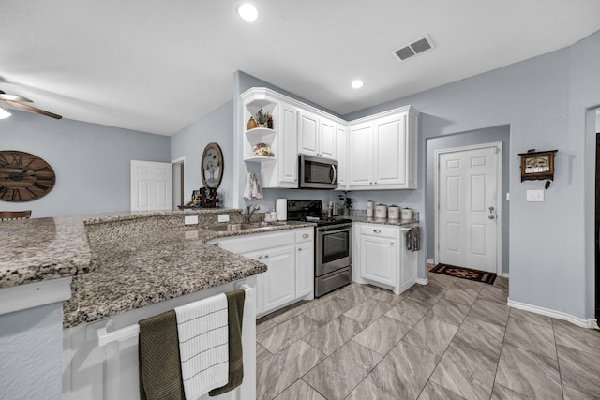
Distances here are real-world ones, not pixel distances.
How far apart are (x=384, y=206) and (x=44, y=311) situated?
349 centimetres

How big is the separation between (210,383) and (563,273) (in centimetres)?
324

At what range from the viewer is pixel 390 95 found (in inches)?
134

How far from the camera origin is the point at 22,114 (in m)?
3.89

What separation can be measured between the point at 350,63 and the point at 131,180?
474 cm

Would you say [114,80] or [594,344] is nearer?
[594,344]

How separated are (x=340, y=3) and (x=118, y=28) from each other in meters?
1.89

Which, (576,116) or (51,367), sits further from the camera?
(576,116)

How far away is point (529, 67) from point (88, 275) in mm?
4000

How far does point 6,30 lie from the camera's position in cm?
205

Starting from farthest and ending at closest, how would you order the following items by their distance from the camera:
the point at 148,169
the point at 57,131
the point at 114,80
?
the point at 148,169, the point at 57,131, the point at 114,80

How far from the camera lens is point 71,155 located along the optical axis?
14.1 ft

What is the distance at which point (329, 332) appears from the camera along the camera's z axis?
83.7 inches

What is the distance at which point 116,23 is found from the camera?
6.60ft

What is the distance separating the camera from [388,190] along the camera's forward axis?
3641 millimetres

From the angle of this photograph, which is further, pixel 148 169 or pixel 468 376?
pixel 148 169

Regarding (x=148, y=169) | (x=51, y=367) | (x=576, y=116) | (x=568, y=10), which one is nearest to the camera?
(x=51, y=367)

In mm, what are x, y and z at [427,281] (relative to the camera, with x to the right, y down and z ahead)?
(1776, 1132, 3322)

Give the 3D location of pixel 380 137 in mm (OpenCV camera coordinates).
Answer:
(1107, -867, 3305)

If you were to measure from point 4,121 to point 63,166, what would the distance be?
0.92 m

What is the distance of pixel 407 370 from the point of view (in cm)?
167

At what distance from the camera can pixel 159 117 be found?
4.33 m

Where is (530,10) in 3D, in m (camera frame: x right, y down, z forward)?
(1.83, -1.50, 1.90)
